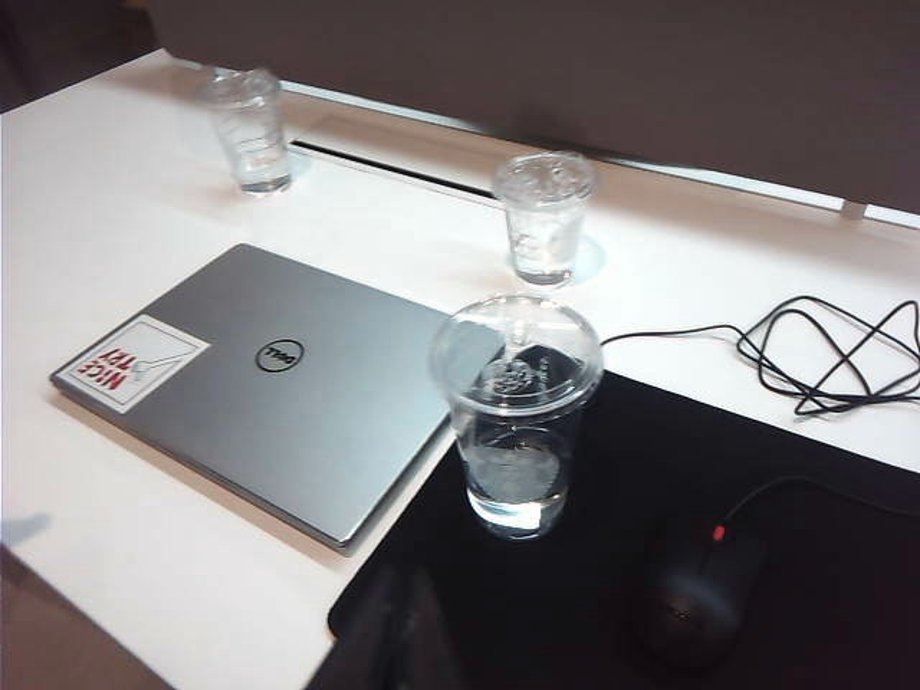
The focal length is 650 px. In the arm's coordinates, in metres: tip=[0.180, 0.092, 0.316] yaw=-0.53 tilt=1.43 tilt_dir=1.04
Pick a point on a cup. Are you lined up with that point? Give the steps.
Cup: at (516, 411)
Spot straight below the gripper: below the image
Gap right in the image ≈ 0.025 m
Gap up in the image ≈ 0.184 m
Image right, in the arm's axes = (cos(yaw), sin(yaw)) = (cos(-0.53), sin(-0.53)) = (0.863, -0.506)
Image up, in the arm's axes = (-sin(yaw), cos(yaw)) = (0.506, 0.863)
Move = gap right * image right + gap up * image up = 0.025 * (0.863, -0.506) + 0.184 * (0.506, 0.863) = (0.115, 0.146) m
Goal = tip + move = (0.180, 0.092) + (0.115, 0.146) = (0.295, 0.238) m
Distance to move = sqrt(0.115^2 + 0.146^2) = 0.186 m
Lined up (within 0.02 m)? 0.186 >= 0.02, so no
